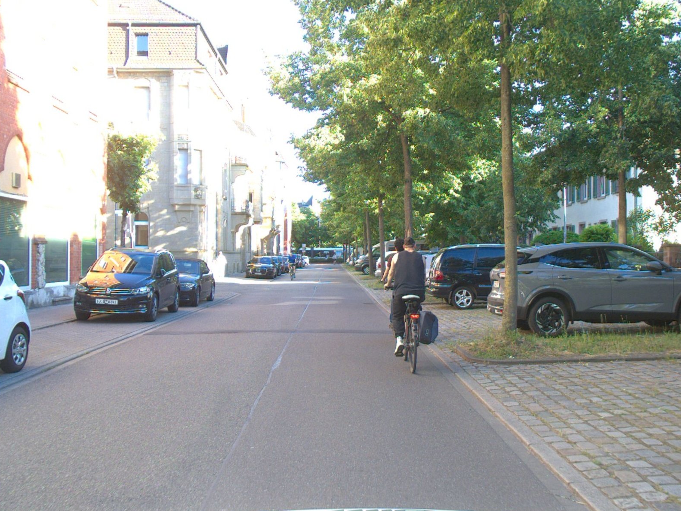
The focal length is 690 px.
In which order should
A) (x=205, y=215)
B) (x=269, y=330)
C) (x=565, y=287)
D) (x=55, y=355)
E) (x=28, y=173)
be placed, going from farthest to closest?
1. (x=205, y=215)
2. (x=28, y=173)
3. (x=269, y=330)
4. (x=565, y=287)
5. (x=55, y=355)

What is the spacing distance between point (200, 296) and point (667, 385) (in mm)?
16323

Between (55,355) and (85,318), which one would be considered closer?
(55,355)

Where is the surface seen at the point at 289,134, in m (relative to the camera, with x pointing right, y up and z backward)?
(-1.54, 3.48, -20.93)

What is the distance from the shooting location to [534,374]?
8570mm

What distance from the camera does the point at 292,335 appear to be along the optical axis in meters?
13.0

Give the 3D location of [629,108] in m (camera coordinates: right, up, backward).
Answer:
(8.16, 3.96, -19.54)

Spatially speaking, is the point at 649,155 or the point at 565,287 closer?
the point at 565,287

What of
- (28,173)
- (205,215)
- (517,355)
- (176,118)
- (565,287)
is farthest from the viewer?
(205,215)

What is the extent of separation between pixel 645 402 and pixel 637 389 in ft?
2.14

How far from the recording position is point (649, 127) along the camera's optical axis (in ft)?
64.0

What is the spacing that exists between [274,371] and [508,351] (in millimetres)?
3389

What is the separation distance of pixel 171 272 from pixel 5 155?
4767 millimetres

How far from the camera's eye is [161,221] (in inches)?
1619

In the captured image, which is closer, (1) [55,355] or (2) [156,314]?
(1) [55,355]

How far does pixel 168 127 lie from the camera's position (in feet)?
135

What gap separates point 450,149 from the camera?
2112 centimetres

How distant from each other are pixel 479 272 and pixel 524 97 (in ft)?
27.9

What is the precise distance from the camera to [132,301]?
616 inches

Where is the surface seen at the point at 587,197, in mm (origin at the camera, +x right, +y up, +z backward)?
(15495, 3479, -43503)

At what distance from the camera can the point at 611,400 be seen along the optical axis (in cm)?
695

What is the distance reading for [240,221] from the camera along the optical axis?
52.7 m

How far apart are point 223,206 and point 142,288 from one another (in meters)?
33.2
